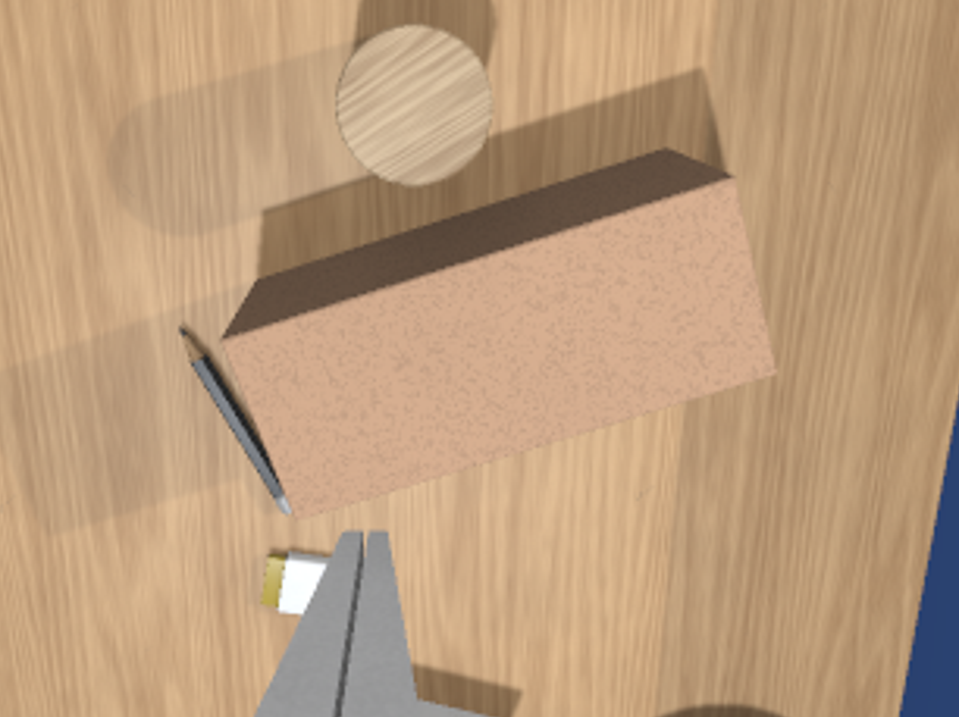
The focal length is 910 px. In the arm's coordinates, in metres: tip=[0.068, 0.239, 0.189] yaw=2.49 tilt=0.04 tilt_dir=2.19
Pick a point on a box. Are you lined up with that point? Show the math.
Box: pixel (499, 330)
Spot straight below the gripper: (390, 200)
Gap right in the image ≈ 0.040 m
Gap up in the image ≈ -0.032 m
Image right, in the arm's axes = (cos(yaw), sin(yaw)) = (cos(2.49), sin(2.49)) = (-0.795, 0.606)
Image up, in the arm's axes = (-sin(yaw), cos(yaw)) = (-0.606, -0.795)
Move = gap right · image right + gap up · image up = 0.040 · (-0.795, 0.606) + (-0.032) · (-0.606, -0.795) = (-0.012, 0.050) m
Goal = tip + move = (0.068, 0.239) + (-0.012, 0.050) = (0.056, 0.289) m
Distance to move = √((-0.012)² + 0.050²) = 0.051 m
Lined up (within 0.02 m)? 0.051 ≥ 0.02, so no
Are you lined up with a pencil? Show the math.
Pencil: pixel (236, 421)
Spot straight below the gripper: (390, 200)
Gap right in the image ≈ -0.070 m
Gap up in the image ≈ -0.099 m
Image right, in the arm's axes = (cos(yaw), sin(yaw)) = (cos(2.49), sin(2.49)) = (-0.795, 0.606)
Image up, in the arm's axes = (-sin(yaw), cos(yaw)) = (-0.606, -0.795)
Move = gap right · image right + gap up · image up = -0.070 · (-0.795, 0.606) + (-0.099) · (-0.606, -0.795) = (0.116, 0.036) m
Goal = tip + move = (0.068, 0.239) + (0.116, 0.036) = (0.184, 0.275) m
Distance to move = √(0.116² + 0.036²) = 0.121 m
Lined up (within 0.02 m)? 0.121 ≥ 0.02, so no
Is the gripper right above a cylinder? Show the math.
Cylinder: pixel (415, 104)
Spot straight below the gripper: (390, 200)
Gap right in the image ≈ 0.010 m
Gap up in the image ≈ 0.044 m
Image right, in the arm's axes = (cos(yaw), sin(yaw)) = (cos(2.49), sin(2.49)) = (-0.795, 0.606)
Image up, in the arm's axes = (-sin(yaw), cos(yaw)) = (-0.606, -0.795)
Move = gap right · image right + gap up · image up = 0.010 · (-0.795, 0.606) + 0.044 · (-0.606, -0.795) = (-0.035, -0.029) m
Goal = tip + move = (0.068, 0.239) + (-0.035, -0.029) = (0.033, 0.210) m
Distance to move = √((-0.035)² + (-0.029)²) = 0.045 m
Lined up (within 0.02 m)? 0.045 ≥ 0.02, so no
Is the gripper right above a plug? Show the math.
Plug: pixel (293, 580)
Spot straight below the gripper: (390, 200)
Gap right in the image ≈ -0.050 m
Gap up in the image ≈ -0.182 m
Image right, in the arm's axes = (cos(yaw), sin(yaw)) = (cos(2.49), sin(2.49)) = (-0.795, 0.606)
Image up, in the arm's axes = (-sin(yaw), cos(yaw)) = (-0.606, -0.795)
Move = gap right · image right + gap up · image up = -0.050 · (-0.795, 0.606) + (-0.182) · (-0.606, -0.795) = (0.150, 0.114) m
Goal = tip + move = (0.068, 0.239) + (0.150, 0.114) = (0.218, 0.353) m
Distance to move = √(0.150² + 0.114²) = 0.188 m
Lined up (within 0.02 m)? 0.188 ≥ 0.02, so no
